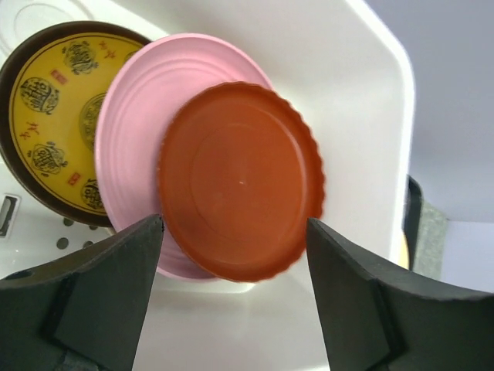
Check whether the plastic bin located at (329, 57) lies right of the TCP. yes
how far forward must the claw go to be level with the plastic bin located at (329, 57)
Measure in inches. roughly 7.7 in
